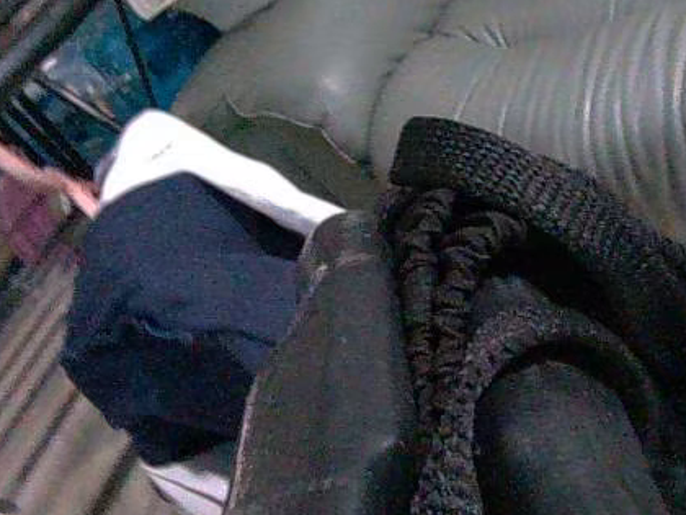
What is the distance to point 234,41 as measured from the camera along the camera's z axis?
0.966 metres

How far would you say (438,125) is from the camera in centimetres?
8.4

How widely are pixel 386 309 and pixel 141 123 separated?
11.52 inches

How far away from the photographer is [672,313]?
8.1cm

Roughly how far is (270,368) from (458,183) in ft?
0.099

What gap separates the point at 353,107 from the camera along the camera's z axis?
80.8 cm

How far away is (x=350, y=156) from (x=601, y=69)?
32.3 cm

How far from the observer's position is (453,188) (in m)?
0.078

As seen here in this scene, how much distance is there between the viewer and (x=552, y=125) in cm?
64.8

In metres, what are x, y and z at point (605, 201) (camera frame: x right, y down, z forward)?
(0.032, -0.007, 0.078)

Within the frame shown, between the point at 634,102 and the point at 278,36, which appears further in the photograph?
the point at 278,36

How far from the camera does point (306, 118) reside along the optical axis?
804 millimetres

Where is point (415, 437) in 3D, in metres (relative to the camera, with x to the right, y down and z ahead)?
(0.006, 0.015, 0.058)

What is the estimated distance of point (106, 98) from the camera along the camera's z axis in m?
1.091

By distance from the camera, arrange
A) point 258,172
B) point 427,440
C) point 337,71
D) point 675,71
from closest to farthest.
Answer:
point 427,440 → point 258,172 → point 675,71 → point 337,71

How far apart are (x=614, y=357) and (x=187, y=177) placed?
0.258 m

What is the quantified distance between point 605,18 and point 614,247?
72.6 cm

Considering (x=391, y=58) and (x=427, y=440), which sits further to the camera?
(x=391, y=58)

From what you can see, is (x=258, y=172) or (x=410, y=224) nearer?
(x=410, y=224)

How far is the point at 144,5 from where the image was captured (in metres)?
1.014

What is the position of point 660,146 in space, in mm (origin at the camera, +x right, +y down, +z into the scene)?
(284, -99, 572)

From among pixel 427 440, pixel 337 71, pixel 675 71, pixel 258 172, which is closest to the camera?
pixel 427 440

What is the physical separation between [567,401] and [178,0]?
1.050 meters
